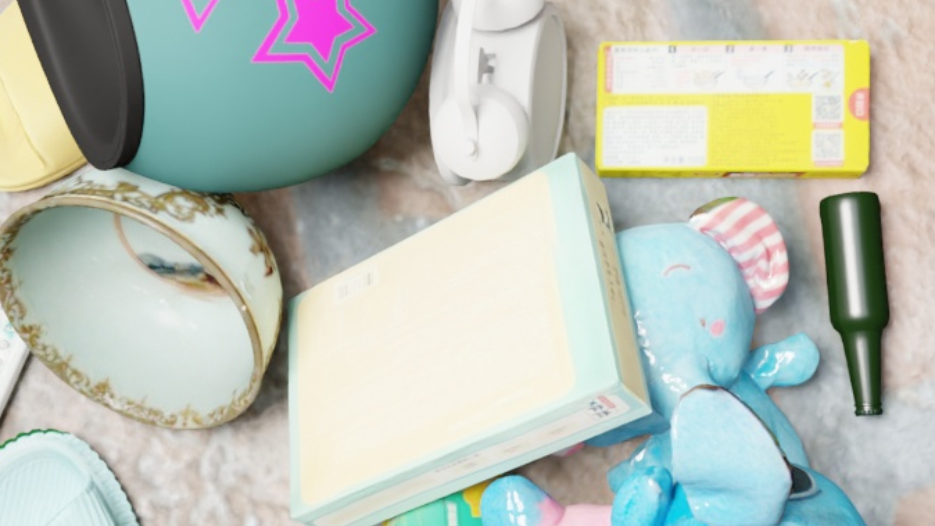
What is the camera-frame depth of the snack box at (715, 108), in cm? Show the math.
Edge pixels: (596, 108), (871, 108)
Actual size across the line of sight ≈ 15.7 cm
Size in the image = 871 - 596 = 275 px
Focal length ≈ 1270 px
Depth = focal length · actual size / size in the image = 1270 · 15.7 / 275 = 72.5 cm
